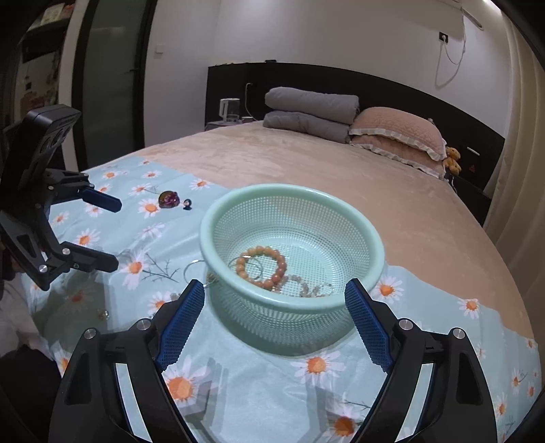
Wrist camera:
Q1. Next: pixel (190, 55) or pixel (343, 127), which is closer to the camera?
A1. Pixel (343, 127) is closer.

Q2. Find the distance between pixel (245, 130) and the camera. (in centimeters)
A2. 114.3 cm from the camera.

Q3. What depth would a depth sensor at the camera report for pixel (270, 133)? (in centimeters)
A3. I'd estimate 115.6 cm.

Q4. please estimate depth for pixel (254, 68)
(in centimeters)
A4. 160.7 cm or so.

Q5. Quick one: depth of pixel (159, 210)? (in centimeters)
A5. 36.3 cm from the camera.

